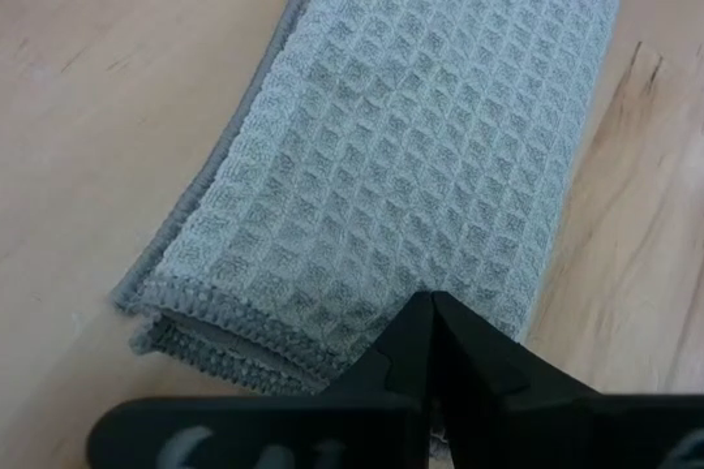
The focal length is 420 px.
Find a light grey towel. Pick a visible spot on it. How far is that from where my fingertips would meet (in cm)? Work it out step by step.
Where the fingertips would meet: at (427, 313), depth ≈ 11.0 cm
Light grey towel: at (374, 194), depth ≈ 9.9 cm
Ahead = object depth − fingertip depth = 9.9 − 11.0 = -1.1 cm
Right of the fingertips ≈ -1.3 cm
Down from the fingertips ≈ -3.0 cm
Total distance = √(ahead² + right² + down²) = √((-1.1)² + (-1.3)² + (-3.0)²) = 3.4 cm
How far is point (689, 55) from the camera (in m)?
0.133
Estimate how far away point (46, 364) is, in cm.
8.0
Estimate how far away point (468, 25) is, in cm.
11.5
